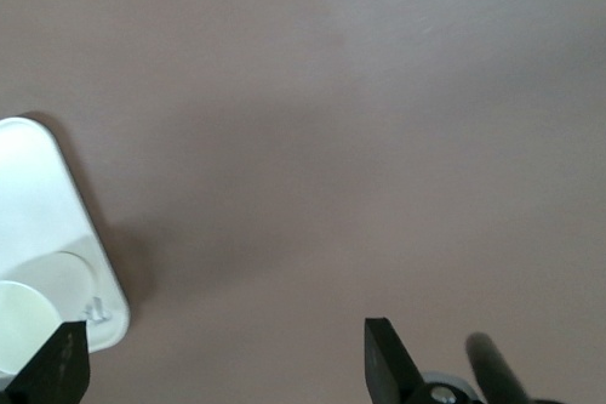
Give me the range from the camera to the cup. (in metres) Reply in plain English.
Answer:
Its depth is about 0.426 m.
Estimate the left/right move needed to align the gripper with the cup. (in metres) Reply in plain English.
Answer:
That's 0.209 m left.
